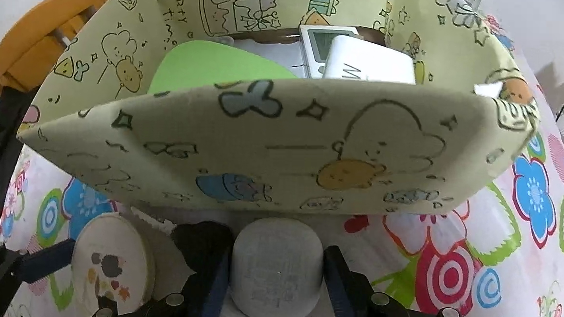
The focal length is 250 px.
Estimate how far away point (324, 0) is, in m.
0.132
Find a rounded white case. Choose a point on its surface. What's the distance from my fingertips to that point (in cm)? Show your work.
Where the fingertips would meet: at (279, 258), depth ≈ 12.9 cm
Rounded white case: at (277, 272), depth ≈ 10.5 cm
Ahead = object depth − fingertip depth = 10.5 − 12.9 = -2.4 cm
Right of the fingertips ≈ -0.1 cm
Down from the fingertips ≈ 0.0 cm
Distance = √(ahead² + right² + down²) = √((-2.4)² + (-0.1)² + 0.0²) = 2.4 cm
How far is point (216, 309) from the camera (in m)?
0.085
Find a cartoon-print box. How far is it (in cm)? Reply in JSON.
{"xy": [279, 149], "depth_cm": 5.8}
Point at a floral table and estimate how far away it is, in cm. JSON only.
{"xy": [458, 276], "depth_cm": 11.2}
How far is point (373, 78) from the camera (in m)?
0.093
